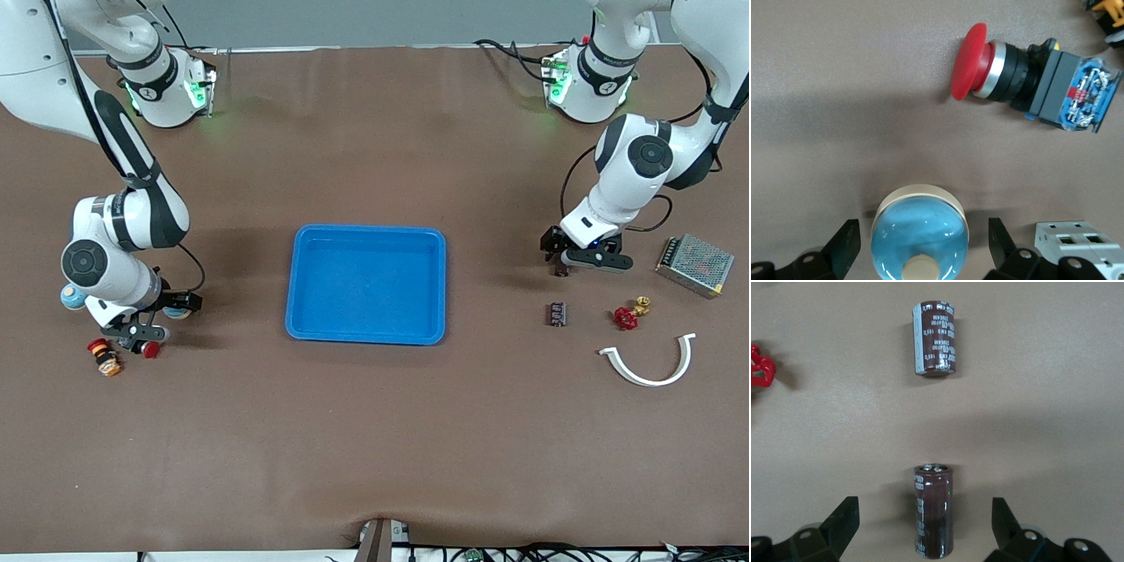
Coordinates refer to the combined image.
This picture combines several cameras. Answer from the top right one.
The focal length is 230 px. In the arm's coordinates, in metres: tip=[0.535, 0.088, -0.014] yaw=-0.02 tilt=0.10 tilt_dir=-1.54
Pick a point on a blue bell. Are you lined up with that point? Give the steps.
Blue bell: pixel (921, 236)
Spot straight below the gripper: (924, 223)
Offset right in the image ≈ 0.001 m
Offset up in the image ≈ 0.017 m, after correcting for the viewing angle (in raw pixels, the point is below the landing spot)
Image right, in the arm's axes = (cos(yaw), sin(yaw)) = (cos(-0.02), sin(-0.02)) = (1.000, -0.020)
Image up, in the arm's axes = (-sin(yaw), cos(yaw)) = (0.020, 1.000)
Move = offset right × image right + offset up × image up = 0.001 × (1.000, -0.020) + 0.017 × (0.020, 1.000) = (0.001, 0.017) m
Target = tip + move = (0.535, 0.088) + (0.001, 0.017) = (0.536, 0.105) m
Distance to move = √(0.001² + 0.017²) = 0.017 m
Lined up (within 0.02 m)? 0.017 < 0.02, so yes
